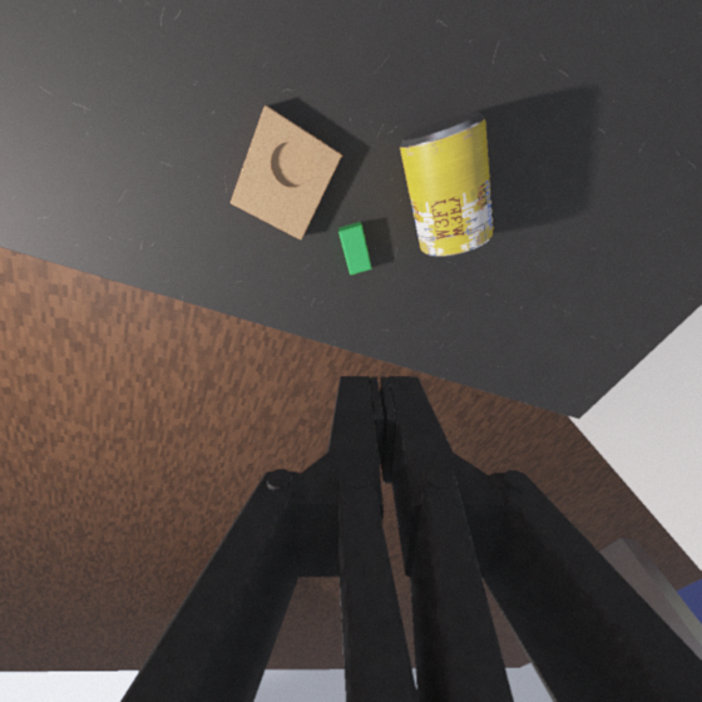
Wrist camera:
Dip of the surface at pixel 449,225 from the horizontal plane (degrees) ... 23
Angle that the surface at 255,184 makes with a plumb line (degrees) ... 90
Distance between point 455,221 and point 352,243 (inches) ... 4.4
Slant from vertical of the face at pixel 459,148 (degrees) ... 87
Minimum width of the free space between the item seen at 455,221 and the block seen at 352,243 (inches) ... 2.2
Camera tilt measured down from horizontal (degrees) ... 55
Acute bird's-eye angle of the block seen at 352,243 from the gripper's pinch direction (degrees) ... 75
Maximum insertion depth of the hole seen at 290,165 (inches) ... 0.2
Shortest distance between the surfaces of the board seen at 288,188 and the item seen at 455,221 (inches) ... 2.2
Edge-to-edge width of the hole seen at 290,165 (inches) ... 1.5
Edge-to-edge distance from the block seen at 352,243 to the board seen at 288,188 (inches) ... 1.3
